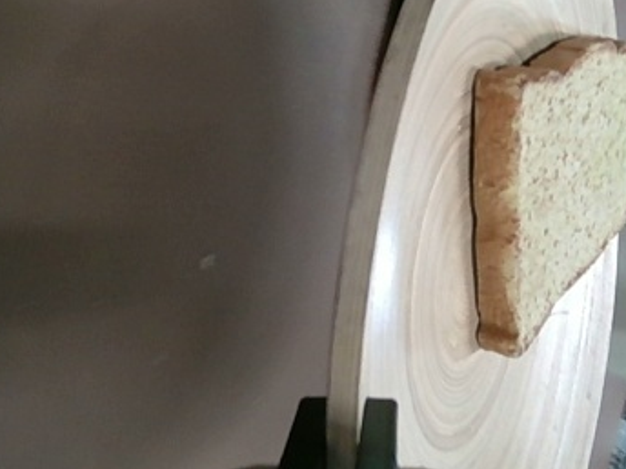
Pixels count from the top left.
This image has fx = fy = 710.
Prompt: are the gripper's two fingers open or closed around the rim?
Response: closed around the rim

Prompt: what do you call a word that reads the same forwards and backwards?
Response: a palindrome

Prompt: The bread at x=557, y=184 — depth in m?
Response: 0.248 m.

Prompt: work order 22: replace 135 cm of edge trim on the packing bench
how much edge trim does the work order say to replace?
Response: it says to replace 135 cm of edge trim.

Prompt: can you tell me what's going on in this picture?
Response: a slice of bread sits on a round, pale, wood-grained plate or board, with a gripper's dark fingers at its edge and a plain brownish-grey surface beside it.

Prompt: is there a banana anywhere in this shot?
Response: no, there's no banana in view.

